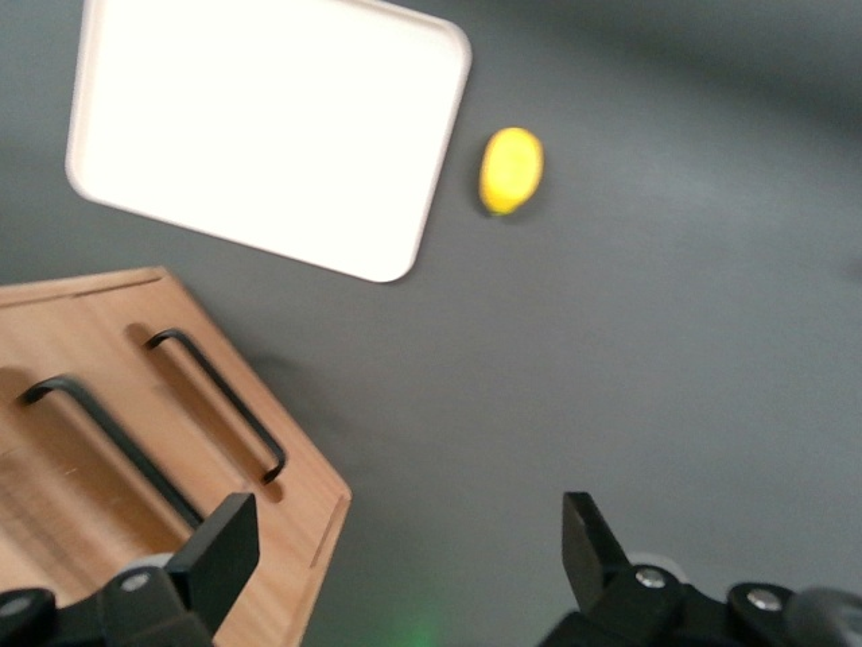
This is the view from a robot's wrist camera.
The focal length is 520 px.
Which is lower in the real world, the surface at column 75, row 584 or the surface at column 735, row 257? The surface at column 735, row 257.
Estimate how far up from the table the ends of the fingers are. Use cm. 42.8 cm.
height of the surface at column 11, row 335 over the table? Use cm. 24.4 cm.
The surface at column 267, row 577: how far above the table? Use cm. 22.2 cm.
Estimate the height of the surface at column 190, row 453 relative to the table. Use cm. 18.5 cm.
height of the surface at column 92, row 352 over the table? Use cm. 19.3 cm.
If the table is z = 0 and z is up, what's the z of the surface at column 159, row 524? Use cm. 26.8 cm.
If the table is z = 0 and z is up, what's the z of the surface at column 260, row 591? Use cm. 23.8 cm.
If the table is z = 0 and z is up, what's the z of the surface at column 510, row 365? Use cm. 0.0 cm.
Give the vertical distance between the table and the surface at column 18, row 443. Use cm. 29.8 cm.
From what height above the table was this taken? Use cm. 56.9 cm.
